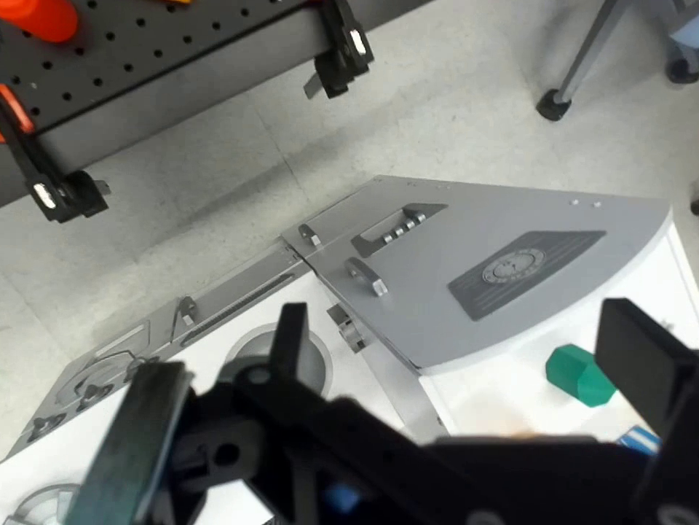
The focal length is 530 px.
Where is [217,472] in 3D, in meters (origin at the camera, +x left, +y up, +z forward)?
(0.028, -0.044, 0.113)

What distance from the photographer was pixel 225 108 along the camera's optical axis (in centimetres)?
113.5

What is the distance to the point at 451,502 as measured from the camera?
71mm

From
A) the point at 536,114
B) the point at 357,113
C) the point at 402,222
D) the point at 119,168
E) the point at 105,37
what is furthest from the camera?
the point at 536,114

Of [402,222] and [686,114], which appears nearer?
[402,222]

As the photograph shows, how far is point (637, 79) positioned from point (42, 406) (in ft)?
4.917

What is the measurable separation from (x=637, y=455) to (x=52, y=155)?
0.452 m

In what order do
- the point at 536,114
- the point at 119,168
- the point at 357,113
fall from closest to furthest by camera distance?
the point at 119,168 < the point at 357,113 < the point at 536,114

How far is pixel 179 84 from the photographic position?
437 millimetres

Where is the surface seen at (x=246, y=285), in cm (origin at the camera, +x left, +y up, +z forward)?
(17.5, -3.9, 91.3)

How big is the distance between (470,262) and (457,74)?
0.849 metres

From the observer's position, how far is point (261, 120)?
3.795ft

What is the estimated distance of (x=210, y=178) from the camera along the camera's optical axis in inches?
45.33

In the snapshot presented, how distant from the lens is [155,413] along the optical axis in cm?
10.1

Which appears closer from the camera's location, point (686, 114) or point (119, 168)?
point (119, 168)

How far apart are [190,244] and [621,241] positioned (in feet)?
3.054

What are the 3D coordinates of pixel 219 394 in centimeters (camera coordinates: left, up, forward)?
(2.8, -2.9, 11.6)

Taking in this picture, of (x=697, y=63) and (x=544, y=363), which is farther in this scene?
(x=697, y=63)

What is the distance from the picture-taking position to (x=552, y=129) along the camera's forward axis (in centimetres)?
132.7

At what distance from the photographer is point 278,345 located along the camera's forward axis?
0.131 meters

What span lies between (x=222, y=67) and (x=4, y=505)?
0.657 meters

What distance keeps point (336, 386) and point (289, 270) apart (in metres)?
0.196

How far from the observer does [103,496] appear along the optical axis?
0.270 ft
